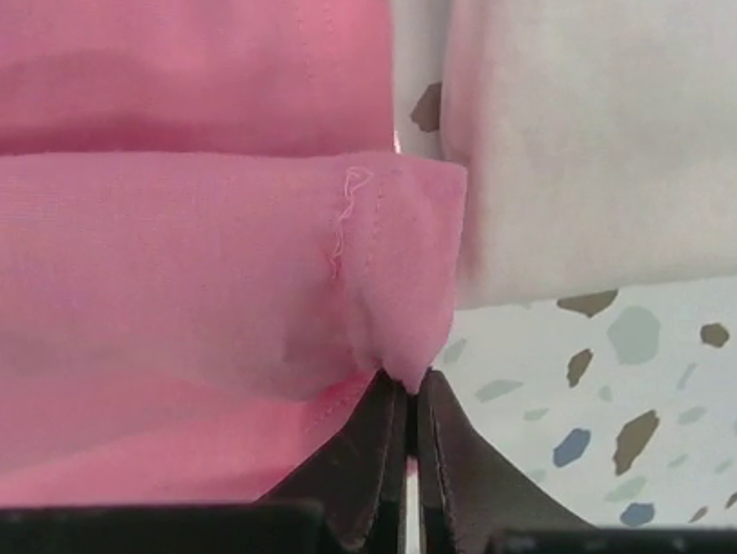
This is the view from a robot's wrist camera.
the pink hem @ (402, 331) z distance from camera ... 146mm.
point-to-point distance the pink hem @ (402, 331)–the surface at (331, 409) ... 45mm.
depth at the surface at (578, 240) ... 165mm.
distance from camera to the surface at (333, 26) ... 157mm.
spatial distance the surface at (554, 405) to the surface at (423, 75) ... 114mm.
